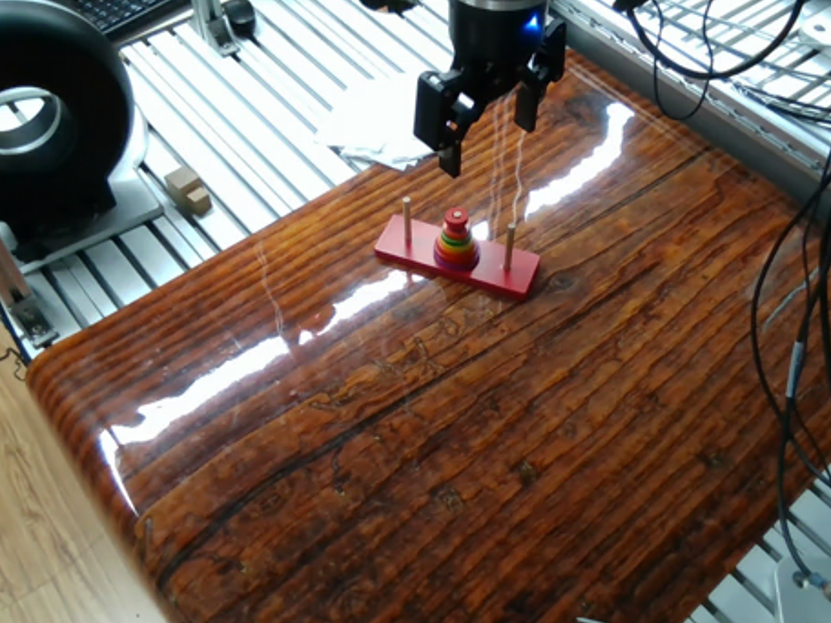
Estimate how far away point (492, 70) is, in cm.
66.0
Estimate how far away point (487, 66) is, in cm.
65.6
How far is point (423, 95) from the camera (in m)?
0.651
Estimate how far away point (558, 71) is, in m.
0.724
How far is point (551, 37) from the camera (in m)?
0.695
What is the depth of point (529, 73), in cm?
68.9
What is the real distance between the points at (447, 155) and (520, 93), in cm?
9.8
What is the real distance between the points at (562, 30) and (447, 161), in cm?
14.1
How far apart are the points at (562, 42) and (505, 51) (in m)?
0.096
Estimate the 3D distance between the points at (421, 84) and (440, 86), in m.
0.019
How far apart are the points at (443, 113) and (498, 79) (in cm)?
5.2
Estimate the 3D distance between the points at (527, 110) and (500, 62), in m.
0.088
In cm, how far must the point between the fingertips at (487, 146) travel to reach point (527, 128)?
4.4
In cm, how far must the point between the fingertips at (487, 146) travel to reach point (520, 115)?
4.4
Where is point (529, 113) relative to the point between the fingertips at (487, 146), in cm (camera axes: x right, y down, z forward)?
3.7, -2.9, 0.1
